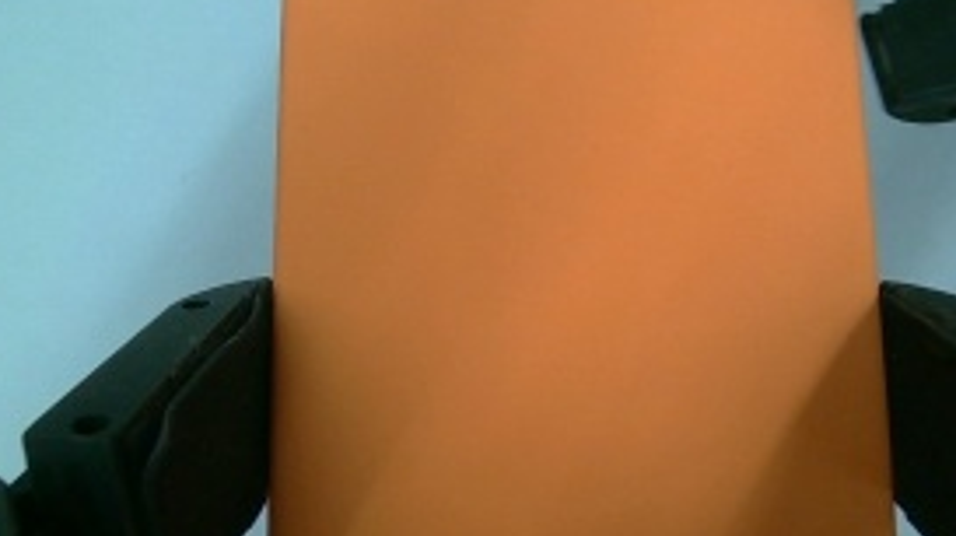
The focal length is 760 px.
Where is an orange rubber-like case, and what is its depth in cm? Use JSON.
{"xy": [583, 485], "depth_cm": 8.3}
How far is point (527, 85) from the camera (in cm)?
8.9
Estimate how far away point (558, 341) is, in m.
0.085
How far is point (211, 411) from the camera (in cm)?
7.3
